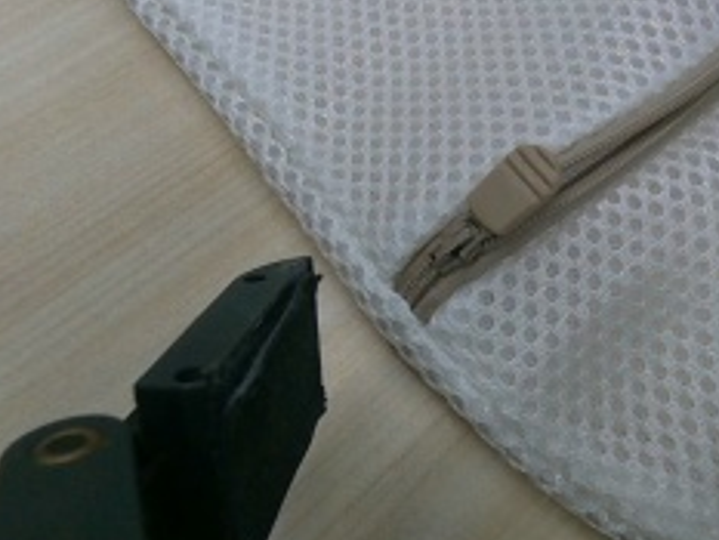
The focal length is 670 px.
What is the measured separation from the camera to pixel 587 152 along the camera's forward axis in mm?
134

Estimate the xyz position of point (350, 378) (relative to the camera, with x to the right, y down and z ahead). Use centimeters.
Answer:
(-0.1, 2.0, 12.7)

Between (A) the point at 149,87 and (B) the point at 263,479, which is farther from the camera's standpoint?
(A) the point at 149,87

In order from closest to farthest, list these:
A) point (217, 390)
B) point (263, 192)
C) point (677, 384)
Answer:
point (217, 390) → point (677, 384) → point (263, 192)

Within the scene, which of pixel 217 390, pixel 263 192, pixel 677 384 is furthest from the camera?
pixel 263 192

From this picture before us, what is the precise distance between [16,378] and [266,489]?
7.1 cm

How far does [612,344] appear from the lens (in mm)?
123

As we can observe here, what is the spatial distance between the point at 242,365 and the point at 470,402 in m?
0.06

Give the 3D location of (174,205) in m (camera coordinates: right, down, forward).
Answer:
(-0.036, -0.013, 0.143)

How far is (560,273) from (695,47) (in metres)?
0.07

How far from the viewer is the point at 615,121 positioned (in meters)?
0.14

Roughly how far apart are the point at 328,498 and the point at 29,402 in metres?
0.06

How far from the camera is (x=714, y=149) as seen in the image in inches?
5.29

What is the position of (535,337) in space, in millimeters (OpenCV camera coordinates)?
(34, 13, 125)

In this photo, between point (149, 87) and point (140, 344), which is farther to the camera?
point (149, 87)

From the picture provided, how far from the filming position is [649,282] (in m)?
0.13

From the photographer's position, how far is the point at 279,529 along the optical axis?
4.62 inches

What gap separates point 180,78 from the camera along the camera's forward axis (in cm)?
15.6

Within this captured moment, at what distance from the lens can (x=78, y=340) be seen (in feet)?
0.43

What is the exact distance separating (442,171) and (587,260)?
36 mm

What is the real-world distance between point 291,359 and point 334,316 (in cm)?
4.7

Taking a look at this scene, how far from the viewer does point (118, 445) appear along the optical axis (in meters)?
0.07

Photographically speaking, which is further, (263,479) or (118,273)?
(118,273)
